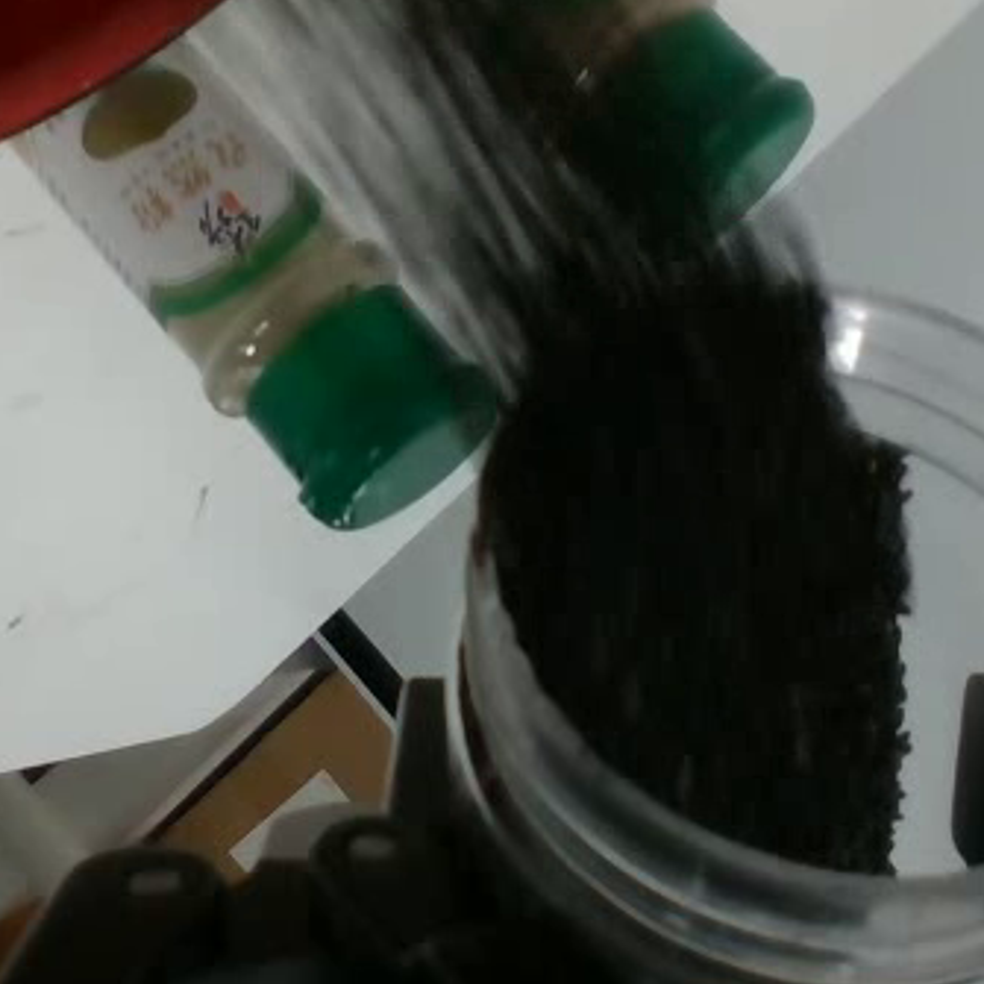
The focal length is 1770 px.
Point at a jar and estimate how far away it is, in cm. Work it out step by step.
Pixel: (309, 345)
Opposite edges: (183, 348), (338, 223)
Size in pixels = √((338 − 183)² + (348 − 223)²) = 199 px
Real size ≈ 3.2 cm
Depth = focal length × real size / size in pixels = 1770 × 3.2 / 199 = 28.5 cm
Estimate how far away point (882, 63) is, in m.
0.72
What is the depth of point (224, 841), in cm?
140.4
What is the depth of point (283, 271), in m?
0.28
